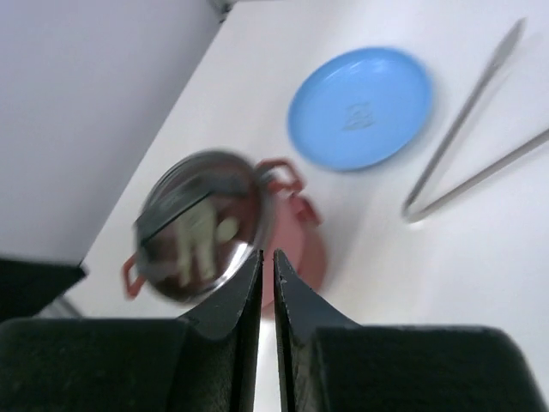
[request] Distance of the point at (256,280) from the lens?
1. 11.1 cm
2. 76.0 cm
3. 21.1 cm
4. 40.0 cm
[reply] 1
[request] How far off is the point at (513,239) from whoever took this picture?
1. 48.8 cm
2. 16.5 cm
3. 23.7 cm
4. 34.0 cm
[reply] 4
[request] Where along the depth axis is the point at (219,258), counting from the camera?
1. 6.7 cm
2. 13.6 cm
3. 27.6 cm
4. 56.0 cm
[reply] 3
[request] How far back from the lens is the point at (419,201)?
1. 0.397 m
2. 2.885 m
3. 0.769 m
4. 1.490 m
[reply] 1
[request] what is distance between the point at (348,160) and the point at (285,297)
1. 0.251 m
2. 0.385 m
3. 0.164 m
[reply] 2
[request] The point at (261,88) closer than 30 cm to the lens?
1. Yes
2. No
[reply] 2
